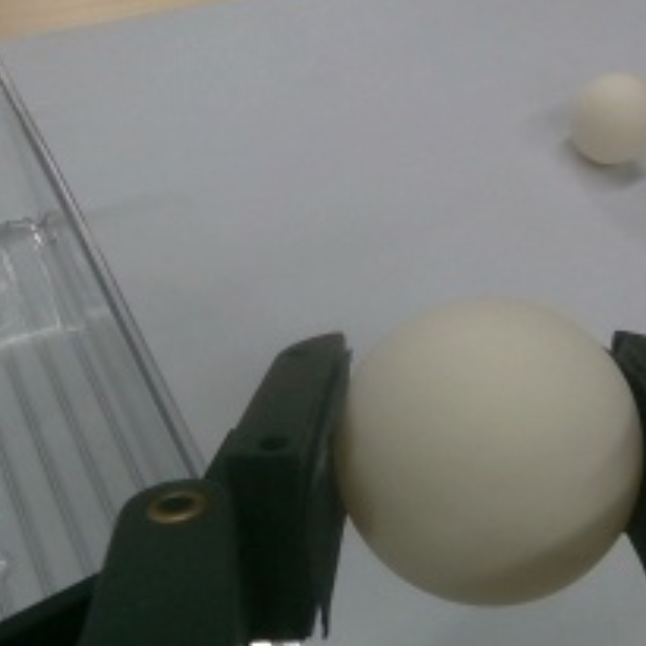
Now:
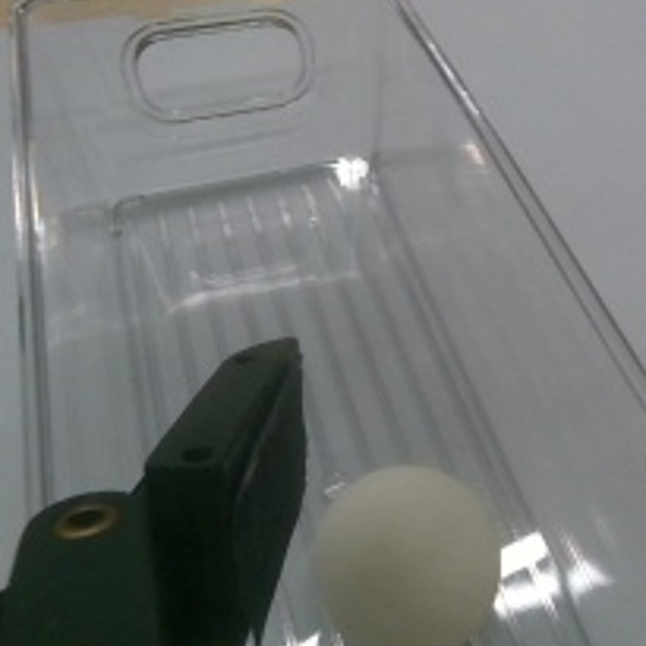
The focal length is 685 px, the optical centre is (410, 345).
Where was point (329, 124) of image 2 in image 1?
[0, 185]
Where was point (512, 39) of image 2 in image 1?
[201, 80]
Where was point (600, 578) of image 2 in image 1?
hidden
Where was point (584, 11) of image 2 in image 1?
[275, 46]
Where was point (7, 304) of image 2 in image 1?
out of view
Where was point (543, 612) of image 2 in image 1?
hidden
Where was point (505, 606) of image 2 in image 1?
out of view
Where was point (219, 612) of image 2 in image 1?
on the gripper
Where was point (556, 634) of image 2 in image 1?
out of view
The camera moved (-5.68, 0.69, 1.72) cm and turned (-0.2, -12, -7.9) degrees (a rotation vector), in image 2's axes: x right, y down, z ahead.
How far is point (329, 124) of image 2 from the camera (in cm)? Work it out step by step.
Same point in image 1: (0, 185)
Lens distortion: small
With the camera's turn undone = (0, 185) rotated by (0.2, 12, 7.9) degrees = (198, 156)
Parallax in x = 198 − 329 = -131 px
Pixels from centre = 198 − 410 = -212 px
Depth = (focal length × move right − pixels from centre × move ahead) ÷ parallax = (685 × (-5.68) − (-212) × 1.72) ÷ (-131) = (-3890.8 − (-364.64)) ÷ (-131) = -3526.16 ÷ (-131) = 26.9 cm
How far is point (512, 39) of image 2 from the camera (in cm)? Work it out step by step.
Same point in image 1: (201, 80)
Lens distortion: small
With the camera's turn undone = (201, 80) rotated by (0.2, 12, 7.9) degrees = (387, 71)
Parallax in x = 387 − 512 = -125 px
Pixels from centre = 387 − 410 = -23 px
Depth = (focal length × move right − pixels from centre × move ahead) ÷ parallax = (685 × (-5.68) − (-23) × 1.72) ÷ (-125) = (-3890.8 − (-39.56)) ÷ (-125) = -3851.24 ÷ (-125) = 30.8 cm
